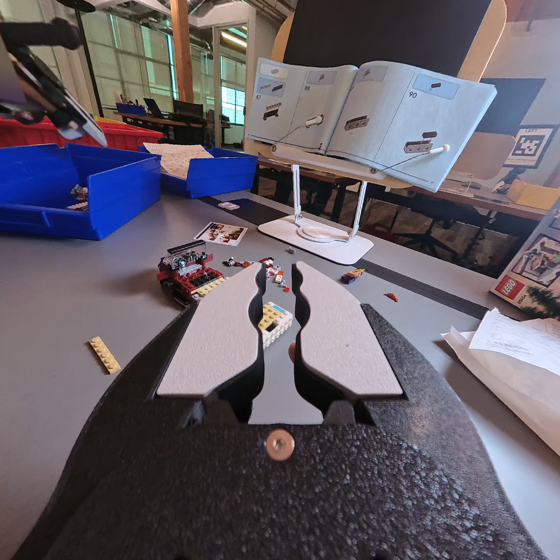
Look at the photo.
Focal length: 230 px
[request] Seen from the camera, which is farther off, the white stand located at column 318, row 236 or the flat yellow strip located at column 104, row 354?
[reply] white stand
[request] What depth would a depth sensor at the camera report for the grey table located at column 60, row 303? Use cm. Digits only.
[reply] 26.1
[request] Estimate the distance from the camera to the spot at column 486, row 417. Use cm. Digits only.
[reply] 21.0
